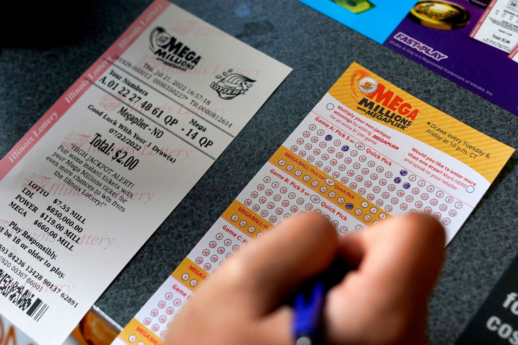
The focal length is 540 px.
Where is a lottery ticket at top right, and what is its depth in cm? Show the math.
Pixel: (380, 158)
Edges: (270, 160), (508, 158)
Apparent size = sqrt((508 - 270)^2 + (160 - 158)^2) = 238 px
Actual size ≈ 9.5 cm
Distance = focal length * actual size / apparent size = 540 * 9.5 / 238 = 21.6 cm
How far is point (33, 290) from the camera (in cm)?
21.2
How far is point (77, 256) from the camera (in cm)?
21.4
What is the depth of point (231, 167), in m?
0.224
